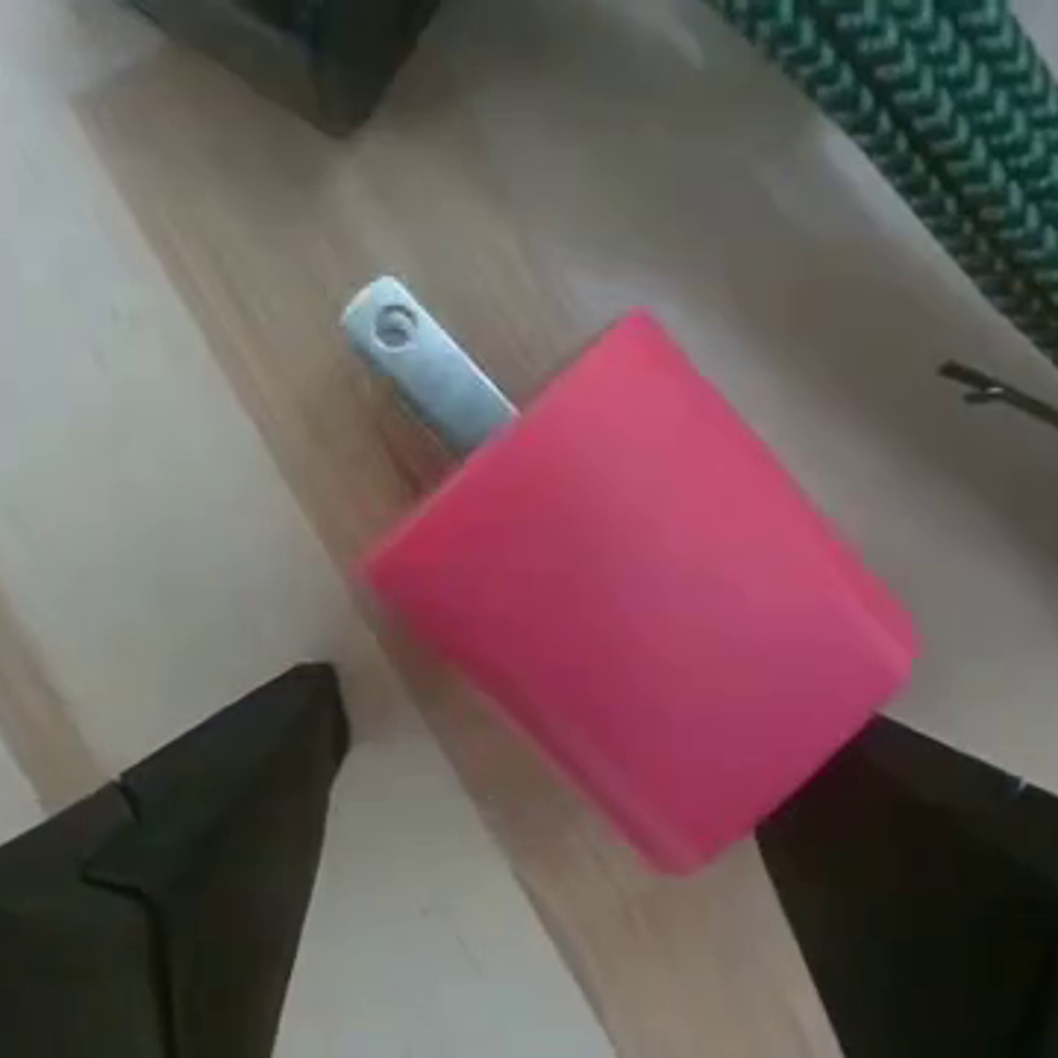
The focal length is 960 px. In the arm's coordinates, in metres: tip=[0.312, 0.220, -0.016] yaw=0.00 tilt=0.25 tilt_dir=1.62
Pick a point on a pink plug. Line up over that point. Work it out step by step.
Pink plug: pixel (633, 589)
Going straight down, the gripper lands at: (537, 696)
Gap right in the image ~ 0.004 m
Gap up in the image ~ 0.018 m
Image right, in the arm's axes = (cos(yaw), sin(yaw)) = (cos(0.00), sin(0.00)) = (1.000, 0.000)
Image up, in the arm's axes = (-sin(yaw), cos(yaw)) = (0.000, 1.000)
Move = gap right * image right + gap up * image up = 0.004 * (1.000, 0.000) + 0.018 * (0.000, 1.000) = (0.004, 0.018) m
New position = tip + move = (0.312, 0.220) + (0.004, 0.018) = (0.316, 0.238) m
Distance to move = sqrt(0.004**2 + 0.018**2) = 0.018 m
Already lined up (within 0.02 m)? 0.018 < 0.02, so yes
